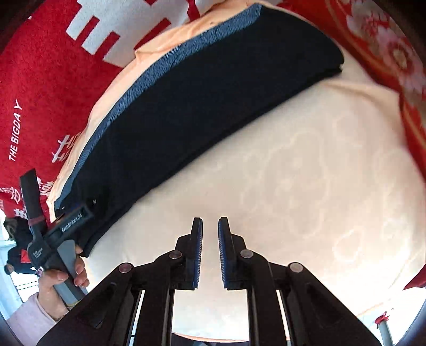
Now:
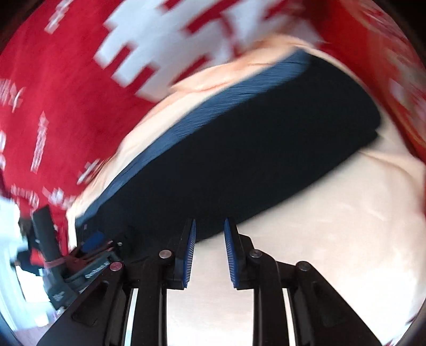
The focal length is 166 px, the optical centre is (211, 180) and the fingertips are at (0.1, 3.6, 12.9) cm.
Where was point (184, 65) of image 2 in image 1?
[145, 31]
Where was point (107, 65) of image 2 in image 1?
[76, 37]
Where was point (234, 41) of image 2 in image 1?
[192, 5]
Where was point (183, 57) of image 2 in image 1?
[144, 22]
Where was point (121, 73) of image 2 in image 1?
[89, 43]
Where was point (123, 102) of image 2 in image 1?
[90, 72]
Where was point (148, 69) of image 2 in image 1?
[113, 37]
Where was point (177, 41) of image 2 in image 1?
[139, 9]
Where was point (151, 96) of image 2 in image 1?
[115, 63]
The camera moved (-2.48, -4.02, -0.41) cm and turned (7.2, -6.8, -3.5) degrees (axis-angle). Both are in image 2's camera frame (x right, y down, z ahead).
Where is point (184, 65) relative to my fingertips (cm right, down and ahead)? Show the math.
Match in image 1: (145, 31)
Lens distortion: too large to triangulate
Depth by eye ≈ 19.6 cm
Right of the camera ≈ -3.9 cm
Down from the camera ≈ -16.7 cm
Offset = (right, down, depth) - fingertips = (-3.9, -16.7, 19.6) - (0.1, 3.6, 12.9) = (-4.0, -20.3, 6.7) cm
Is that point where the fingertips would close? no
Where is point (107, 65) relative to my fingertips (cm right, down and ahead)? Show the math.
Match in image 1: (76, 37)
Lens distortion: too large to triangulate
Depth by eye ≈ 15.5 cm
Right of the camera ≈ -14.8 cm
Down from the camera ≈ -16.3 cm
Offset = (right, down, depth) - fingertips = (-14.8, -16.3, 15.5) - (0.1, 3.6, 12.9) = (-14.9, -19.9, 2.6) cm
Is that point where the fingertips would close? no
